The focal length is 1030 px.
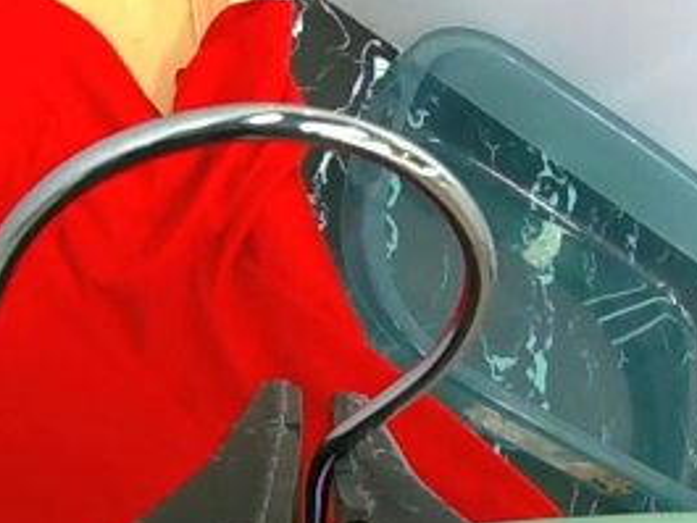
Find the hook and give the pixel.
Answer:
(256, 124)

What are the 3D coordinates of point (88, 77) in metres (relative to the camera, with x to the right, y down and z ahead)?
(-0.142, -0.100, 0.558)

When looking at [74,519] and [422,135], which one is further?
[422,135]

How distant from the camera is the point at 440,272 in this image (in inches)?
26.57

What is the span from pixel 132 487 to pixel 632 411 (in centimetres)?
40.0

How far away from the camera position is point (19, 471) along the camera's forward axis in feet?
1.400

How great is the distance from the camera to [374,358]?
0.514 metres

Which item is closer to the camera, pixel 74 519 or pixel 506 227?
pixel 74 519

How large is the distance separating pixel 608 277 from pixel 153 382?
0.401m

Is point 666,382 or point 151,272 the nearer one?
point 151,272

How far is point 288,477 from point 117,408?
37.8cm

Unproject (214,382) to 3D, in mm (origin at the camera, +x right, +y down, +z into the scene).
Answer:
(-66, 59, 500)

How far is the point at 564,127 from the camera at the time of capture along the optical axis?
735mm

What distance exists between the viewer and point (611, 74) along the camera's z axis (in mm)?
703

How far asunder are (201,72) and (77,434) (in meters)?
0.221

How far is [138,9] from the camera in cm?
61.2

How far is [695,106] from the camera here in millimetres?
705

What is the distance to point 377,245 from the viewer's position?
0.576m
